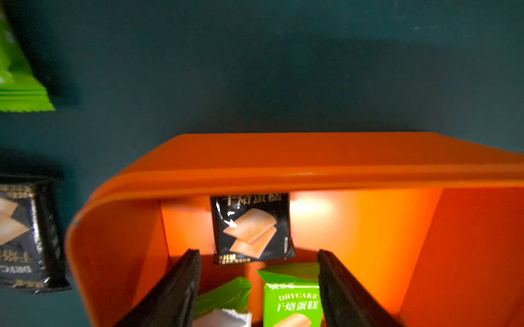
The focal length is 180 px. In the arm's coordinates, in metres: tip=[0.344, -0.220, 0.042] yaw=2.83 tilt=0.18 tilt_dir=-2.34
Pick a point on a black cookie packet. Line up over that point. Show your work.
Black cookie packet: pixel (252, 229)
Going straight down, the gripper lands at: (259, 251)
Offset right in the picture ≈ -0.003 m
Offset up in the picture ≈ 0.013 m
Picture right, in the arm's axes = (cos(yaw), sin(yaw)) = (cos(2.83), sin(2.83)) = (-0.952, 0.307)
Picture up, in the arm's axes = (-sin(yaw), cos(yaw)) = (-0.307, -0.952)
Move = offset right × picture right + offset up × picture up = -0.003 × (-0.952, 0.307) + 0.013 × (-0.307, -0.952) = (-0.001, -0.013) m
Target = tip + move = (0.344, -0.220) + (-0.001, -0.013) = (0.343, -0.233) m
Length of the move = √((-0.001)² + (-0.013)²) = 0.013 m
Lined up to begin with (within 0.02 m)? 0.013 < 0.02, so yes
